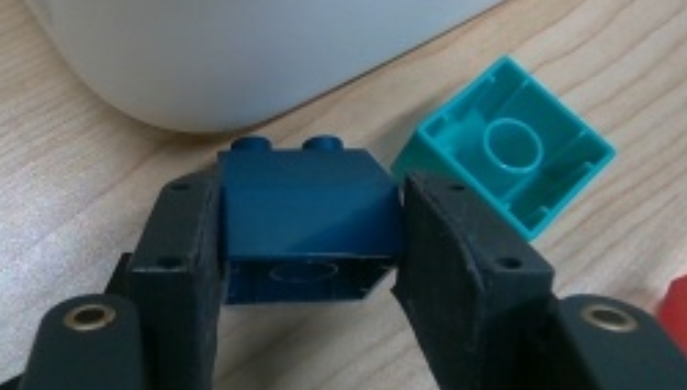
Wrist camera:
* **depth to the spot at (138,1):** 8.5 cm
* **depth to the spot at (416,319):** 9.8 cm
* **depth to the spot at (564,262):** 14.9 cm
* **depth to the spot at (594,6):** 18.8 cm
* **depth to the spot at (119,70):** 10.4 cm
